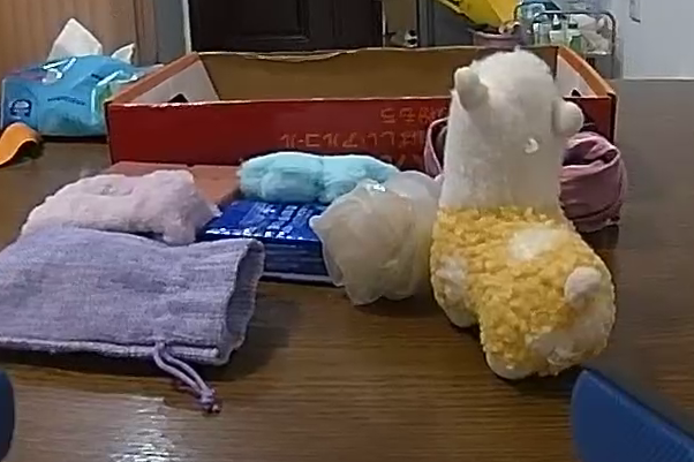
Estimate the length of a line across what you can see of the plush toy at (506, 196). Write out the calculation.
Physical size ≈ 12.9 cm
Edge pixels: (482, 58), (538, 375)
Size in the image = √((538 - 482)² + (375 - 58)²) = 322 px
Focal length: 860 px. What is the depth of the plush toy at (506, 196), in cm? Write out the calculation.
Distance = focal length × physical size / size in the image = 860 × 12.9 / 322 = 34.5 cm
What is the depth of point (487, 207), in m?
0.349
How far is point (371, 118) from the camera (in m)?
0.529
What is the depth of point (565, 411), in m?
0.301
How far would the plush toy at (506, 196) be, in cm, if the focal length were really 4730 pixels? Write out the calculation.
Distance = focal length × physical size / size in the image = 4730 × 12.9 / 322 = 189.5 cm
